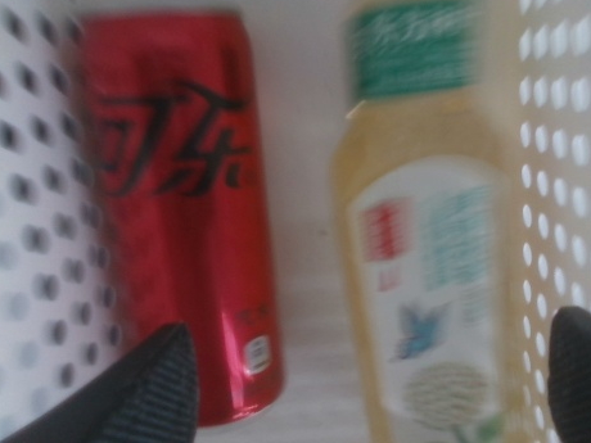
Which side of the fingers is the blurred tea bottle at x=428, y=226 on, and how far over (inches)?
Looks like 0.8 in to the right.
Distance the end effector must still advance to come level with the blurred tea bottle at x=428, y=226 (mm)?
77 mm ahead.
